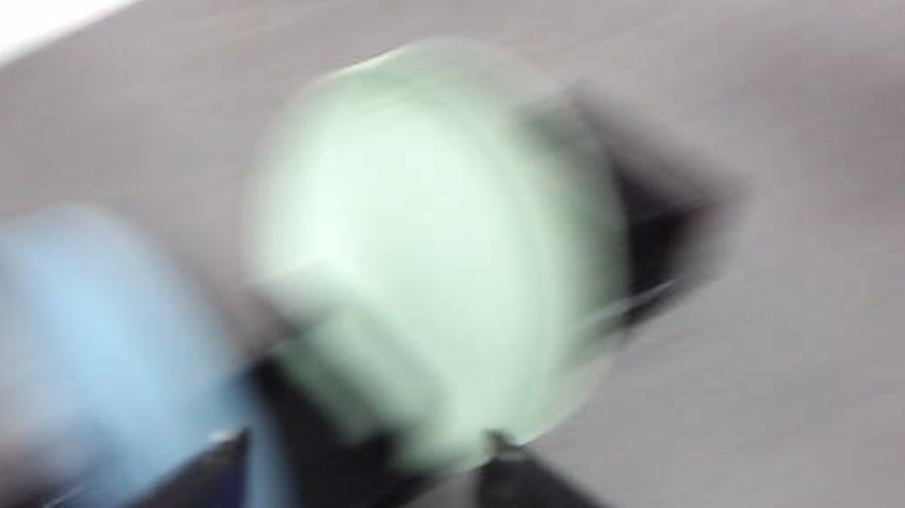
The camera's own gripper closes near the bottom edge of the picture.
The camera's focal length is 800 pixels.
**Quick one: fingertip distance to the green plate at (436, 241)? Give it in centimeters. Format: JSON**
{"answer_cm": 28.3}

